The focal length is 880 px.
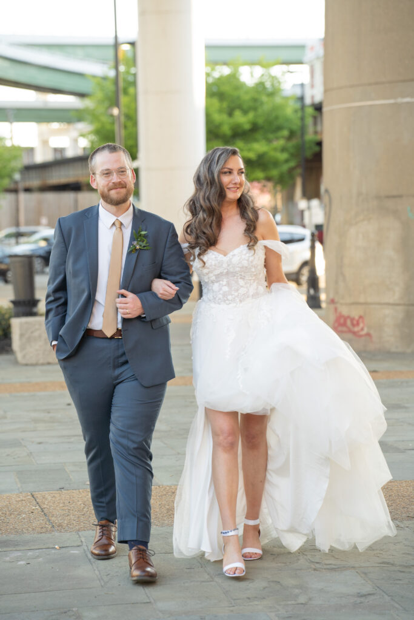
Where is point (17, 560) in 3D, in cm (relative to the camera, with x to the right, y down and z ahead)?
(-95, 126, 442)

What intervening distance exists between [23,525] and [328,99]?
28.6 ft

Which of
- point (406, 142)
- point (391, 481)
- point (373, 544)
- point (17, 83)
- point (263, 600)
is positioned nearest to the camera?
point (263, 600)

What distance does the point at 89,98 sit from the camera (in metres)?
48.8

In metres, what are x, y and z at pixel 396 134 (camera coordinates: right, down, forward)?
(2.48, -2.30, 11.54)

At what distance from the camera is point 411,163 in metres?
11.5

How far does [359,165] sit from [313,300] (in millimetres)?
7496

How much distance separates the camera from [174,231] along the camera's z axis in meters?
4.47

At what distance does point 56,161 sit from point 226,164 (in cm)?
7085

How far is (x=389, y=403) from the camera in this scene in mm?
8617

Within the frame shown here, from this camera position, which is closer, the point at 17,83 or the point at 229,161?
the point at 229,161

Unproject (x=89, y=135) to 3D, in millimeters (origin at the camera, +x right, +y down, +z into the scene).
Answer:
(-6568, -9767, 49188)

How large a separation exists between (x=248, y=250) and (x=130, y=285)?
63cm

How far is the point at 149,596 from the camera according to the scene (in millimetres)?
3957

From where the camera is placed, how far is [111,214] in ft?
14.4

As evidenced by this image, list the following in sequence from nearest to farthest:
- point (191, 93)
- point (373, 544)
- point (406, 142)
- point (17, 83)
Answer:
point (373, 544)
point (406, 142)
point (191, 93)
point (17, 83)

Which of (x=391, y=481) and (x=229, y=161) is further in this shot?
(x=391, y=481)

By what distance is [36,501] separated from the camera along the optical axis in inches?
217

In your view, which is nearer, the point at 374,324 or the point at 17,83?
the point at 374,324

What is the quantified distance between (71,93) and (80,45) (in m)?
3.97

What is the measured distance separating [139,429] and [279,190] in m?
53.7

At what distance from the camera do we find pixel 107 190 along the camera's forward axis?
4.30 metres

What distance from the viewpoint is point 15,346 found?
11797 millimetres
